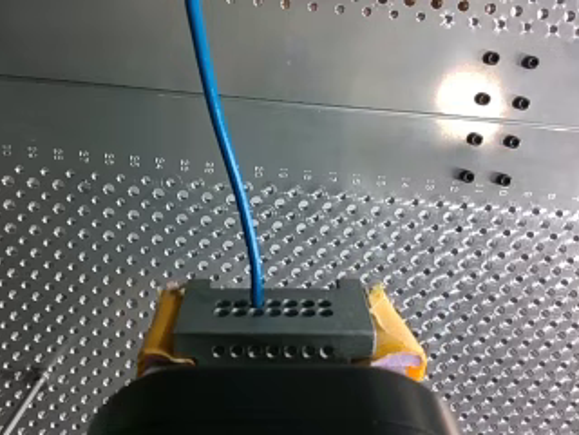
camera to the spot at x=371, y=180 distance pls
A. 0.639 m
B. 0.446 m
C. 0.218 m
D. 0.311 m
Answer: B. 0.446 m
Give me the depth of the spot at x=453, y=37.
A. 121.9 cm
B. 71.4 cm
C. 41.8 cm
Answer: C. 41.8 cm
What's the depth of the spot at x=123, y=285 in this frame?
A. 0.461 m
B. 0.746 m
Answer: A. 0.461 m
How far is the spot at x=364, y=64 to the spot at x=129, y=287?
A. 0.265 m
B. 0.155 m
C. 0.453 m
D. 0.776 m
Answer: A. 0.265 m
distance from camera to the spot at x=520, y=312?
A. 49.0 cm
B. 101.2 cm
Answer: A. 49.0 cm
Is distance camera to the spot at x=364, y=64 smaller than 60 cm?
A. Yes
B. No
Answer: A. Yes
